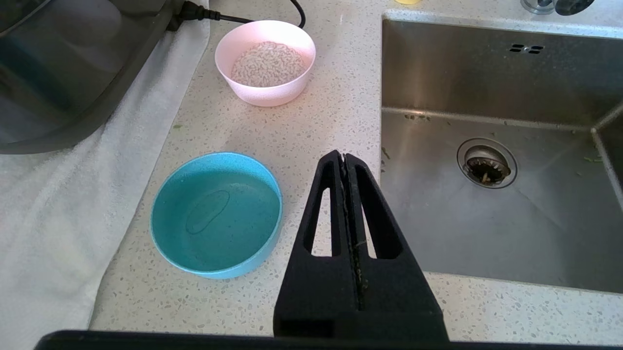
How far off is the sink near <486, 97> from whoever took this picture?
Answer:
519 mm
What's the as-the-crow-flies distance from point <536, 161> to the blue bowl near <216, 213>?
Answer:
498 mm
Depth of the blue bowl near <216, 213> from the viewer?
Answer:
327 mm
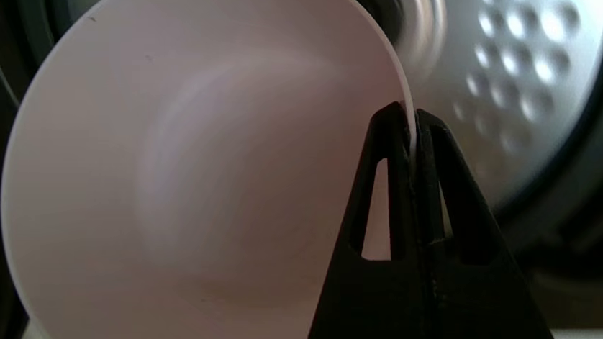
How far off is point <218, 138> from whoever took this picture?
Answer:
186 mm
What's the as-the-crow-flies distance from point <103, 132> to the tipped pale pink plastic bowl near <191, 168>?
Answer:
34 mm
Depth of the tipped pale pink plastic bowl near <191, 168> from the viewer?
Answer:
190 mm
